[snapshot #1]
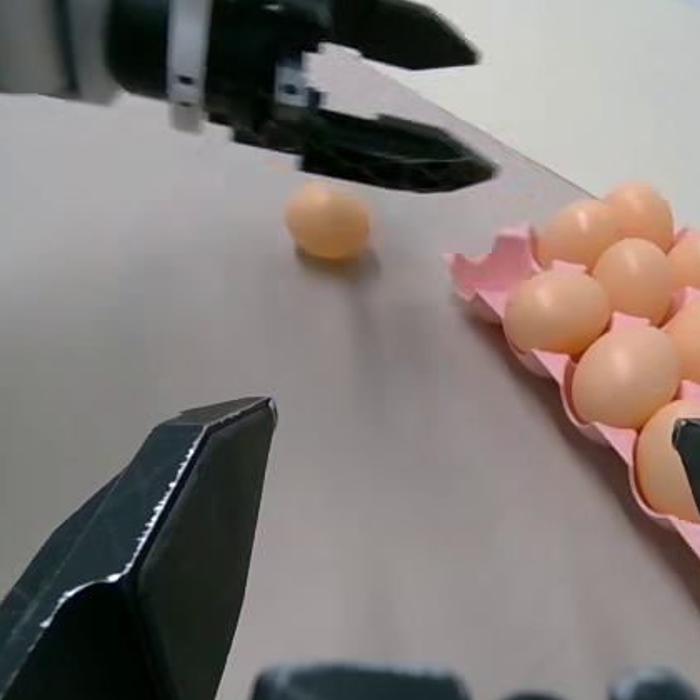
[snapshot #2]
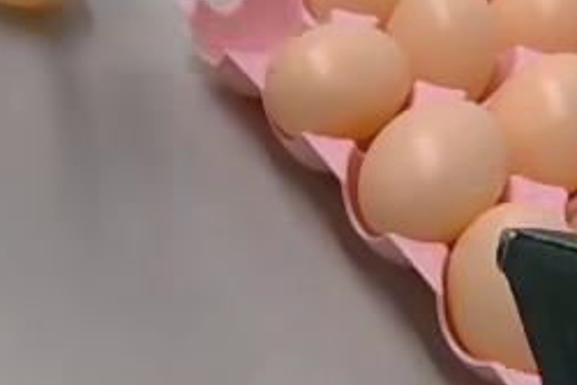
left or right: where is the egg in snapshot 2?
right
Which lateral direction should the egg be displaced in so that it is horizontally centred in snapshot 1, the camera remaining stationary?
left
